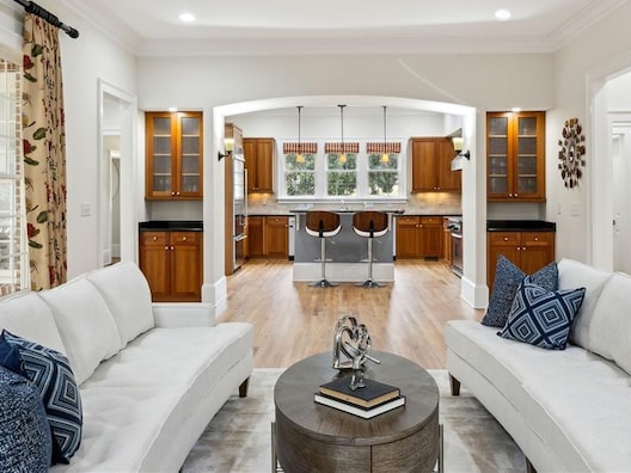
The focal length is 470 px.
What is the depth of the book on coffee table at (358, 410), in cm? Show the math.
Edges: (314, 401), (405, 404)
Actual size ≈ 35.3 cm
Size in pixels = sqrt((405 - 314)^2 + (404 - 401)^2) = 91 px
Distance = focal length * actual size / size in pixels = 470 * 35.3 / 91 = 182.3 cm
